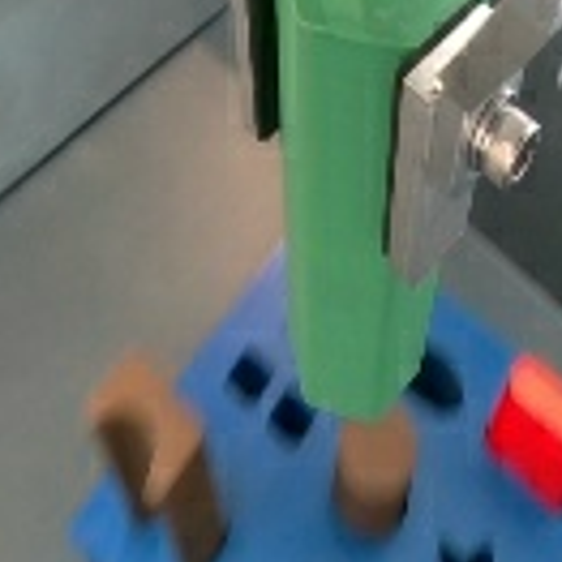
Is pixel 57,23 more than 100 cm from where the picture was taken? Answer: no
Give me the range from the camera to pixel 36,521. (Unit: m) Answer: 0.421
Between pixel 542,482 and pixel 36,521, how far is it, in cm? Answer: 30.3
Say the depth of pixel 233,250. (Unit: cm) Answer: 50.4
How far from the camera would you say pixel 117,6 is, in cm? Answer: 56.9
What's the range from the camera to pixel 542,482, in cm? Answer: 35.9
